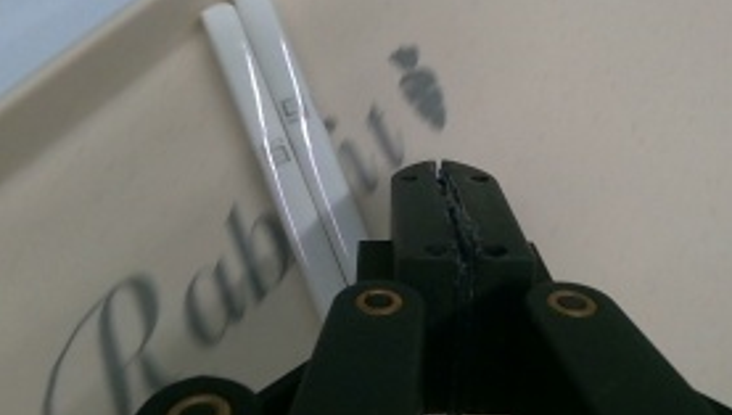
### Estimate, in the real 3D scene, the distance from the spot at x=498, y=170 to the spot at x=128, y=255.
approx 0.078m

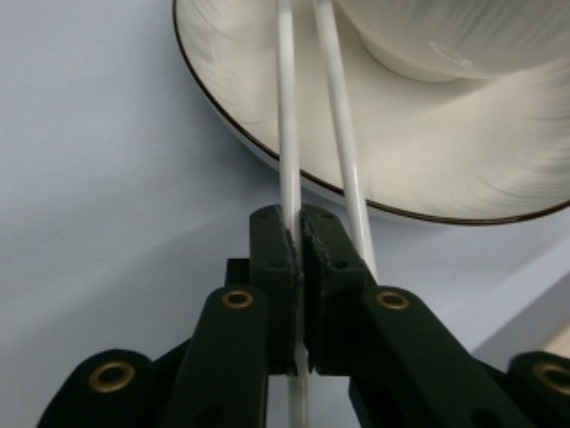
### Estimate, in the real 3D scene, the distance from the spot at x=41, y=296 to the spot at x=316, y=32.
approx 0.159m

